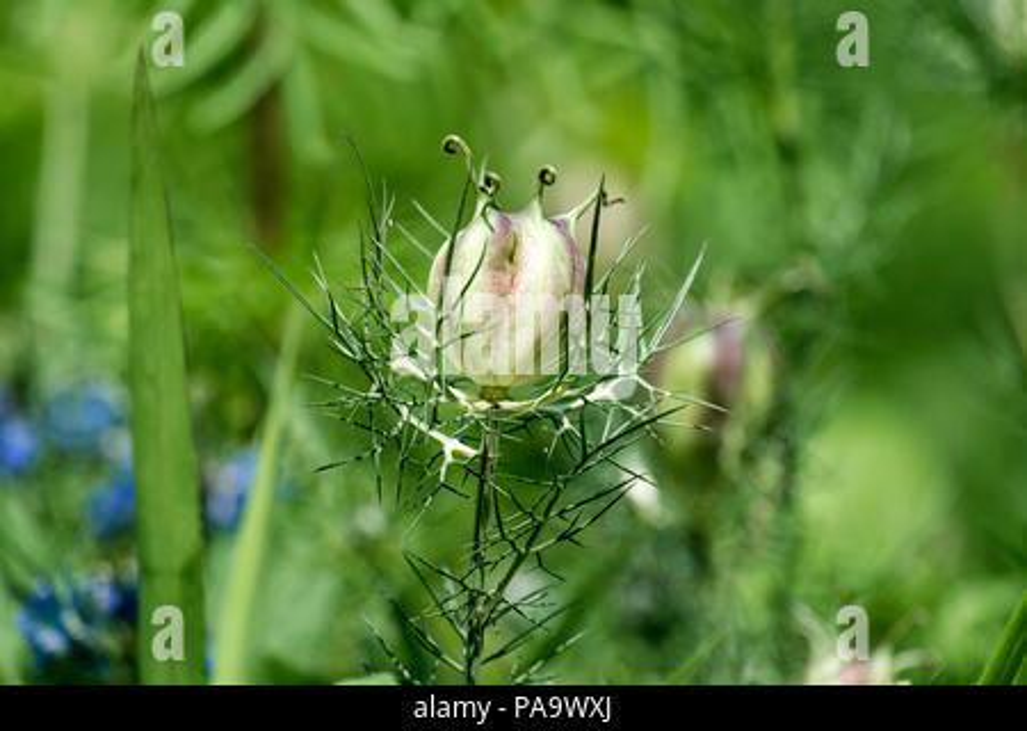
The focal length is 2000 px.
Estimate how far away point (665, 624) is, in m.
0.476
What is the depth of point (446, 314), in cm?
29.5
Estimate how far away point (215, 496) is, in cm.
47.0
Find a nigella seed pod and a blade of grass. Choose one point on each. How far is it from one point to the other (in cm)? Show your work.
Nigella seed pod: pixel (507, 291), depth ~ 29.2 cm
Blade of grass: pixel (160, 416), depth ~ 32.4 cm
Gap across the image ~ 6.0 cm
Depth gap = 32.4 - 29.2 = 3.2 cm
Total distance = sqrt(gap across the image**2 + depth gap**2) = sqrt(6.0**2 + 3.2**2) = 6.8 cm
